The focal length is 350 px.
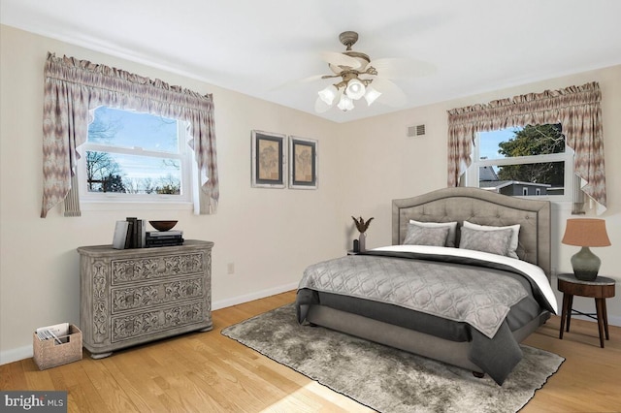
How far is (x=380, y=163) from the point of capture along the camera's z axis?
5.02 m

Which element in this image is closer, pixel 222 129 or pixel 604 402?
pixel 604 402

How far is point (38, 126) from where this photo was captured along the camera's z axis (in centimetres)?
273

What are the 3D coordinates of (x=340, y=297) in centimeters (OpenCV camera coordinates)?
(24, 75, 291)

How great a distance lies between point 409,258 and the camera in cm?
334

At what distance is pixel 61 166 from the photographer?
109 inches

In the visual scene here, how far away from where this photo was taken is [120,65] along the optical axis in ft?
10.4

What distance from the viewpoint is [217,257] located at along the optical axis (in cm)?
391

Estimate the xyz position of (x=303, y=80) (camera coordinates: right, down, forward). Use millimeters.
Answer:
(-56, -966, 2727)

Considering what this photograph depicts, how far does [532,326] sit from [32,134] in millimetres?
4154

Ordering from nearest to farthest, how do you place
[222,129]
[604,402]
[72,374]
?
1. [604,402]
2. [72,374]
3. [222,129]

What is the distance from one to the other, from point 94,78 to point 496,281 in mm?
3544

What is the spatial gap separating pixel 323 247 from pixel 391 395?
320 cm

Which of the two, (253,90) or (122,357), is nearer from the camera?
(122,357)

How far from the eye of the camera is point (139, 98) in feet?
10.6

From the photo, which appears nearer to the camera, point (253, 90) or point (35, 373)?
point (35, 373)

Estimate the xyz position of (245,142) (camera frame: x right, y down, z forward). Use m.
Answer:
(-0.78, -0.77, 4.20)

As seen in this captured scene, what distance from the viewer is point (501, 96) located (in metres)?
3.98

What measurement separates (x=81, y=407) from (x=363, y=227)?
11.9ft

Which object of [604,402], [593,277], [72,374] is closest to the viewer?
[604,402]

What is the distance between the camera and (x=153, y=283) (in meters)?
2.89

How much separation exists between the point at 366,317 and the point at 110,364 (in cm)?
192

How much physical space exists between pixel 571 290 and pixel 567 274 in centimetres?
24
